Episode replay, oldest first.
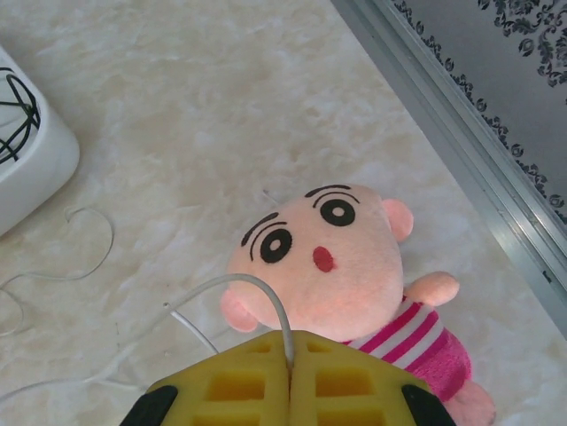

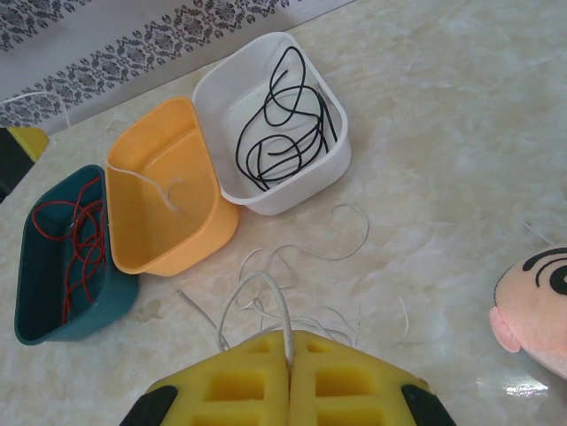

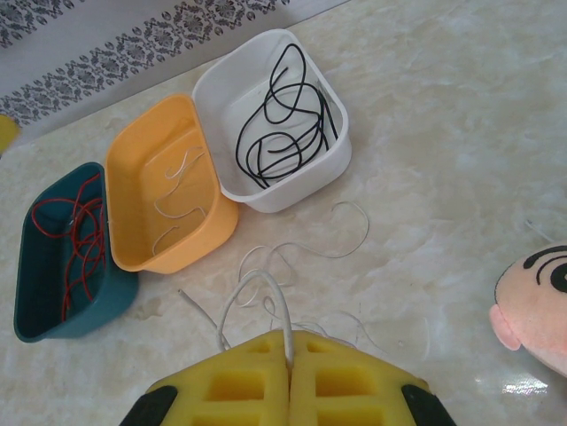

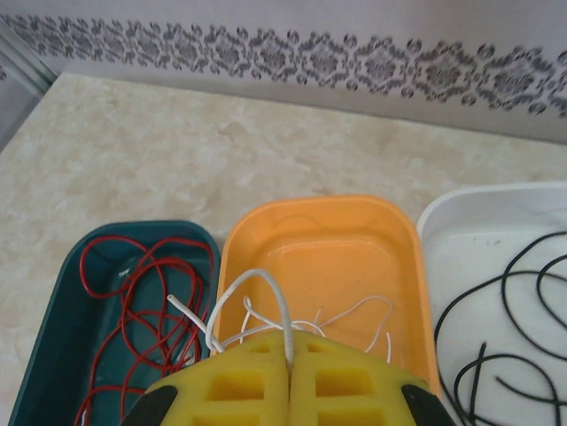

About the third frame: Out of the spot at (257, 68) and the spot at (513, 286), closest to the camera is the spot at (513, 286).
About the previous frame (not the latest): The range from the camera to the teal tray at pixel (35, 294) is 48.2 centimetres.
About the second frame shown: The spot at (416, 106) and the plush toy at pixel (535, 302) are 26.2 centimetres apart.
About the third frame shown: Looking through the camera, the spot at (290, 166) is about 44.0 centimetres away.
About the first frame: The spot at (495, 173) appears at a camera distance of 33.2 centimetres.
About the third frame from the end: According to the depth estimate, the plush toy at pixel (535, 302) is 22.0 centimetres from the camera.
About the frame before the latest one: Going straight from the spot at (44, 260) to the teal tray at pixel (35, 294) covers 5.8 centimetres.
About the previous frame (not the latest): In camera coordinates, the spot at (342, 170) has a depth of 39.8 centimetres.
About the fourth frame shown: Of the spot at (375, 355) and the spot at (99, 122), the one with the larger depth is the spot at (99, 122).
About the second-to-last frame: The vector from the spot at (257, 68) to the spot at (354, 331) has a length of 38.5 centimetres.
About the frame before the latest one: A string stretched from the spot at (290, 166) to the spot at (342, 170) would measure 7.3 centimetres.
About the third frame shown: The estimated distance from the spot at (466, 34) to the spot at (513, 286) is 33.0 centimetres.
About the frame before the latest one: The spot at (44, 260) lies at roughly 51.9 centimetres from the camera.
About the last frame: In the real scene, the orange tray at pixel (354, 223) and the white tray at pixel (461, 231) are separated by 9.9 centimetres, point to point.
